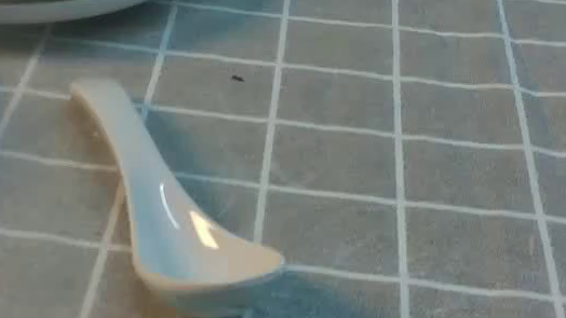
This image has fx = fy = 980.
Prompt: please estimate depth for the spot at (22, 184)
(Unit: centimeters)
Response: Maybe 33.4 cm.

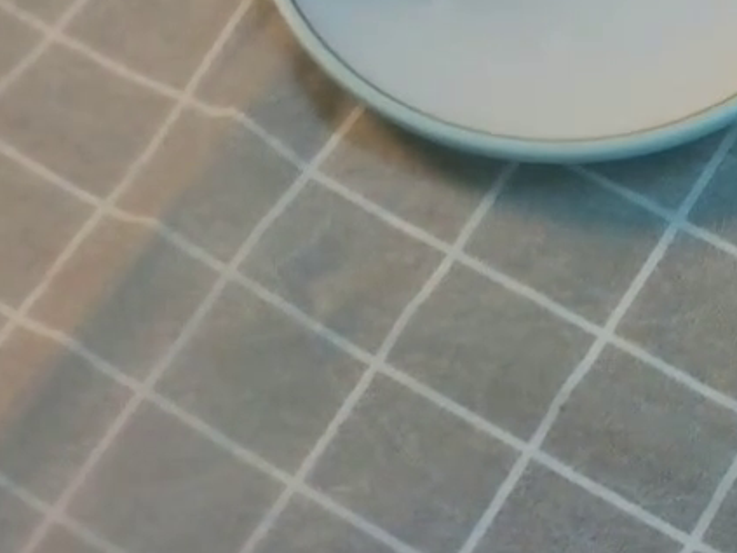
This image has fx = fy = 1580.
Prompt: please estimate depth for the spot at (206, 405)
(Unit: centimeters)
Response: Maybe 42.8 cm.

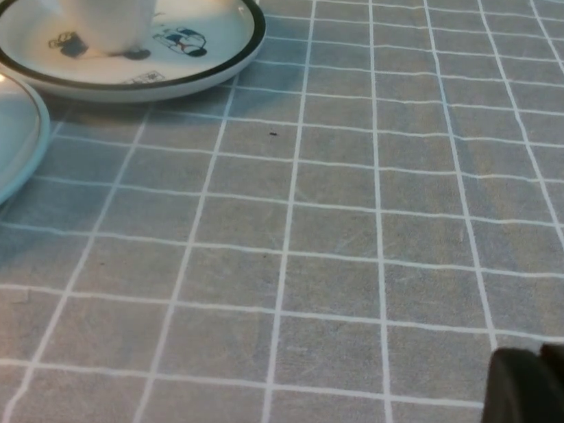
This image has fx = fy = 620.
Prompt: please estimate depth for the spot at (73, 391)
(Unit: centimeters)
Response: Maybe 25.2 cm.

